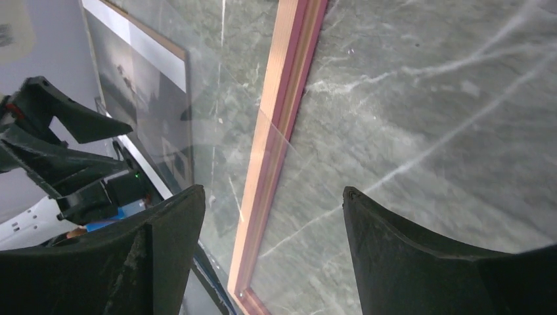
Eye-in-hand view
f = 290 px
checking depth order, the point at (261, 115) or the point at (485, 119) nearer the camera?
point at (485, 119)

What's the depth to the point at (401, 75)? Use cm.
15.2

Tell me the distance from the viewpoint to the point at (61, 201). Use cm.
49.7

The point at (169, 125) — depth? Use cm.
40.7

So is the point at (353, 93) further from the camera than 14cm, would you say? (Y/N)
Y

